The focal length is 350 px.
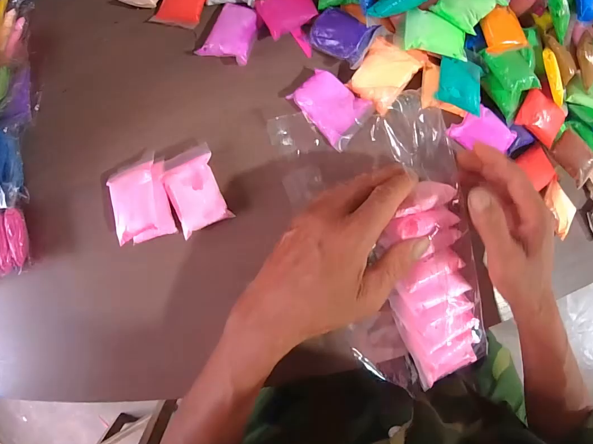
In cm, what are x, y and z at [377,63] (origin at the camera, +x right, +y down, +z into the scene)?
(7.2, -14.8, 29.0)

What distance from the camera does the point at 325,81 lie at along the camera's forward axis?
0.290 metres

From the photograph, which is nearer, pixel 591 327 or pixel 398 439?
pixel 398 439

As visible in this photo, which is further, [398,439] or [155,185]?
[155,185]

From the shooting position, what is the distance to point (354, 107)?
0.978ft

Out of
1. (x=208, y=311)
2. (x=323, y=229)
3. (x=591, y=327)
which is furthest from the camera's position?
(x=591, y=327)

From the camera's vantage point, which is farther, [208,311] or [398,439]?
[208,311]

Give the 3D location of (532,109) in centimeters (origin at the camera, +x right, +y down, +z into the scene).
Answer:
(24.0, -12.0, 28.2)

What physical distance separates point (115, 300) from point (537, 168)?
472 mm

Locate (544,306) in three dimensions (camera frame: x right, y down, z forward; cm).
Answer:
(21.1, 7.4, 23.4)

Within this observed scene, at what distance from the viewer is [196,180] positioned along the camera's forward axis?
295 mm

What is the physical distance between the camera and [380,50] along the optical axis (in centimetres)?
28.7

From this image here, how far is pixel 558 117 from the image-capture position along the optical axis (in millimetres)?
275

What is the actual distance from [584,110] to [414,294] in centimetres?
29.5

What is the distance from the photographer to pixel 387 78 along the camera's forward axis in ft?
0.960

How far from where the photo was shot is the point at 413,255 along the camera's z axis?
0.247 metres

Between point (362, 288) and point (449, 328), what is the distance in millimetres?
124

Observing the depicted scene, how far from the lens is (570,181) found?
327 mm

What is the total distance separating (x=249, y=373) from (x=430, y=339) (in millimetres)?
167

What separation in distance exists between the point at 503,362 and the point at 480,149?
313mm

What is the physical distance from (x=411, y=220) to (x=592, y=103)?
0.908ft

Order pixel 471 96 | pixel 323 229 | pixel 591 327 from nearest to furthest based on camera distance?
pixel 323 229
pixel 471 96
pixel 591 327

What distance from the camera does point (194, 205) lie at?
0.294 metres
